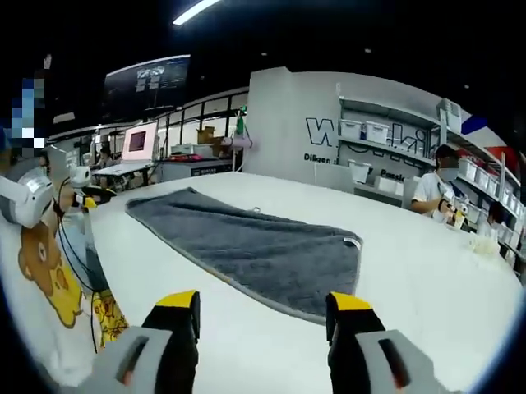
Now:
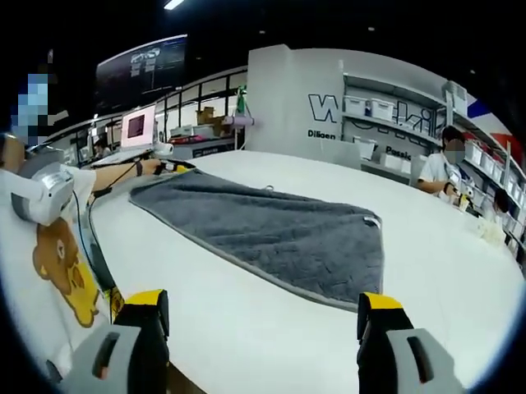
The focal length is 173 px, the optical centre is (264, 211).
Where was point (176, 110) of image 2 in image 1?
[178, 127]
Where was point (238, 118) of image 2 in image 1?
[237, 140]
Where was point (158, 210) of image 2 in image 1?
[151, 223]
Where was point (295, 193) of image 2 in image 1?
[280, 215]
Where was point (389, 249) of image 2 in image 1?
[367, 269]
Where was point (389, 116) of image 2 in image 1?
[383, 138]
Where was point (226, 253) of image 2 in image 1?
[207, 265]
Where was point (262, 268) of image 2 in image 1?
[237, 280]
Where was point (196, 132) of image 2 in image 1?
[196, 151]
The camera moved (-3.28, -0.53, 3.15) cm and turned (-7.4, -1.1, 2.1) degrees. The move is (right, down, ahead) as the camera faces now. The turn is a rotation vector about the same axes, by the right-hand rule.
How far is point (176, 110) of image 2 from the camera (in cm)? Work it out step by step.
Match in image 1: (178, 127)
Lens distortion: too large to triangulate
Depth ≈ 444.4 cm
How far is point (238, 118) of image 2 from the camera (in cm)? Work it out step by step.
Match in image 1: (237, 140)
Lens distortion: too large to triangulate
Depth ≈ 224.7 cm
